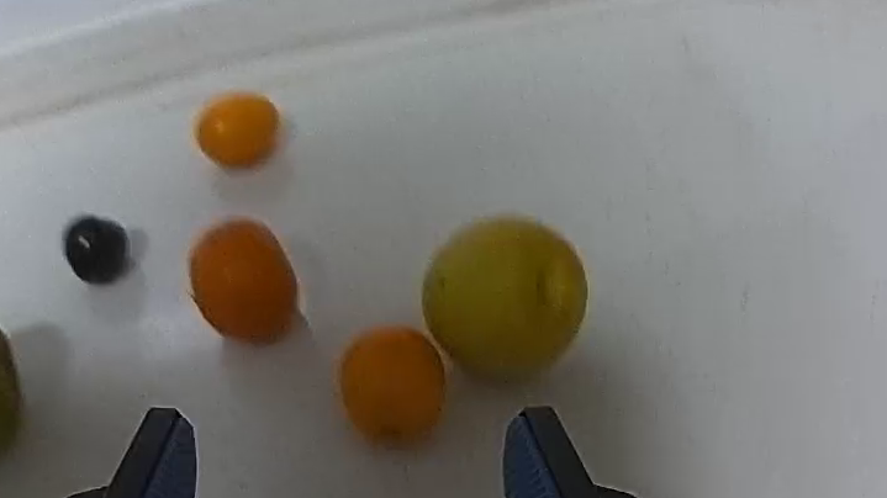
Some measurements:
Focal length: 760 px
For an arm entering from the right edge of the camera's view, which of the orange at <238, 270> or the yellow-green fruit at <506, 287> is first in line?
the yellow-green fruit
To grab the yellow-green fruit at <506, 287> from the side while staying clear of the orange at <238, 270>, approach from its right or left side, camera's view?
right
